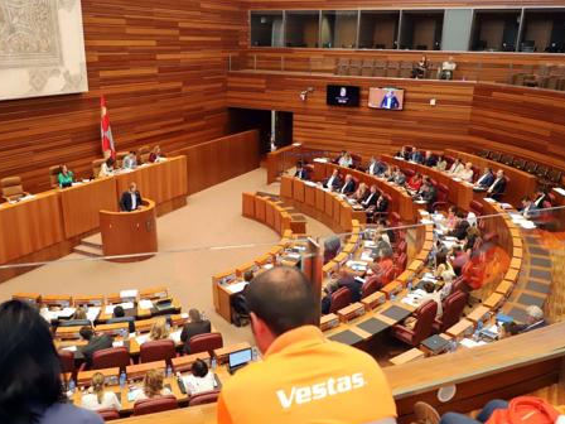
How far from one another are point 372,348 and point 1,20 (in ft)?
28.6

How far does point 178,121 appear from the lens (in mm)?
14527

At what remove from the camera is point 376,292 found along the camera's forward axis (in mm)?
6764

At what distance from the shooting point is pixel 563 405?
243 cm

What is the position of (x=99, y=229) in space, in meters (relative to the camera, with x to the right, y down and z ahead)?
(-3.84, 0.36, 10.64)

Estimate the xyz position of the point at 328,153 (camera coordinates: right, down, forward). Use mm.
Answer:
(1326, -1689, 14654)

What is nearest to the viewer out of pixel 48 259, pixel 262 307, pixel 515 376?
pixel 262 307

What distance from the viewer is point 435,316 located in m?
6.12

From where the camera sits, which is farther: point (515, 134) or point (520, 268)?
point (515, 134)

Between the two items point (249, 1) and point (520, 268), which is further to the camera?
point (249, 1)

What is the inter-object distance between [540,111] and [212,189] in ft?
27.5

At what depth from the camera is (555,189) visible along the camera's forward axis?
898 centimetres

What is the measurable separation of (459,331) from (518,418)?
3767mm

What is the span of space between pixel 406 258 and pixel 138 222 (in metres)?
5.14

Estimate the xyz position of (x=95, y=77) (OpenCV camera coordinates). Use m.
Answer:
(-4.31, -3.09, 11.68)

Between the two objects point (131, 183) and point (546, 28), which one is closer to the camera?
point (131, 183)

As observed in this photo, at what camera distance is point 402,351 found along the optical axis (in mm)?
6240

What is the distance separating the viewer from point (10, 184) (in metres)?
10.1

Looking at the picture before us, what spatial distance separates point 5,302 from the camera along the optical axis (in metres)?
1.23

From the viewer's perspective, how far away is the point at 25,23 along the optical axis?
9805 millimetres

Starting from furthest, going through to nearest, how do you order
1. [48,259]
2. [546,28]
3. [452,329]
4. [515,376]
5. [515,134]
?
[546,28], [515,134], [48,259], [452,329], [515,376]

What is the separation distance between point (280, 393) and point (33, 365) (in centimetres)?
58

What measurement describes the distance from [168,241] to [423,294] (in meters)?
5.85
